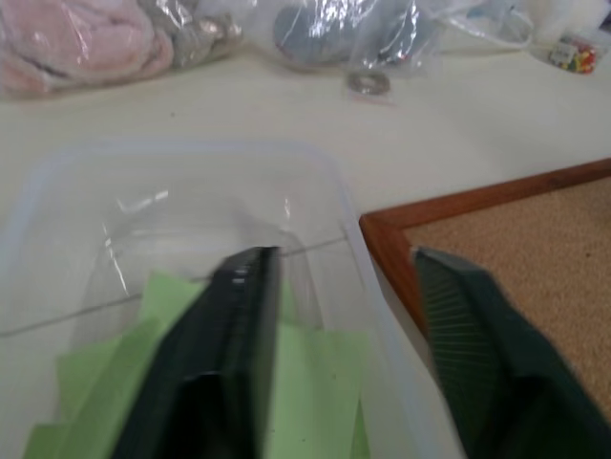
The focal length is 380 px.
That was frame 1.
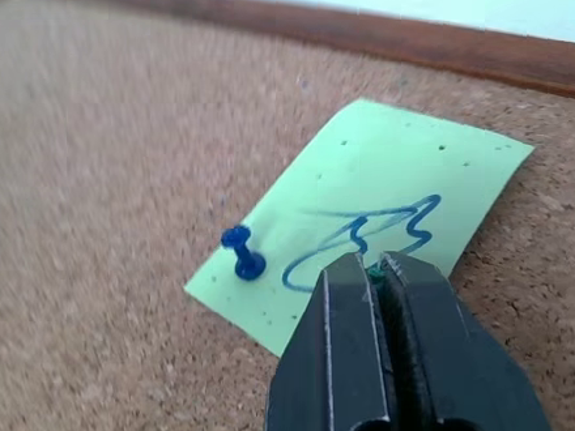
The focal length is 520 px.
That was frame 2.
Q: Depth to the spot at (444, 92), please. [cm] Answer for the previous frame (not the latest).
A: approx. 40.1 cm
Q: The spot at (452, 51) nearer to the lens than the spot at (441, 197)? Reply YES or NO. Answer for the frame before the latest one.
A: NO
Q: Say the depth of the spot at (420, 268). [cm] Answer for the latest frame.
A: approx. 8.3 cm
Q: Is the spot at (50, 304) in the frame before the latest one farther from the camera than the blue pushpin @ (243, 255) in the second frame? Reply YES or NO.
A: YES
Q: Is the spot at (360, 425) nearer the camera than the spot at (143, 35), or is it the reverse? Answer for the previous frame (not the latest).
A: the spot at (360, 425)
